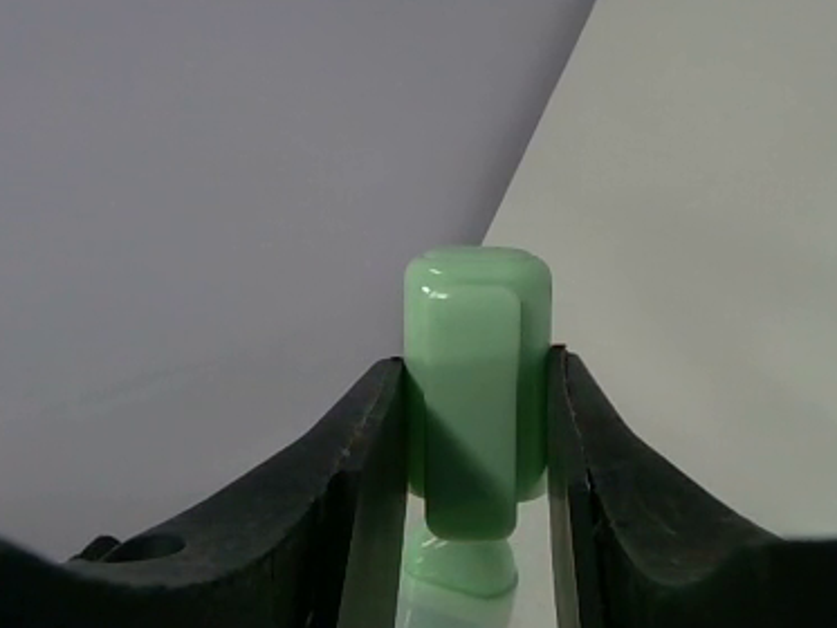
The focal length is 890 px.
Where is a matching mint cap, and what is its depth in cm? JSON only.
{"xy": [474, 301], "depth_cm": 13.8}
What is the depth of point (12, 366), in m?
0.584
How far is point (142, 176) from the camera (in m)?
0.584
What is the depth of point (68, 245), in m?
0.579
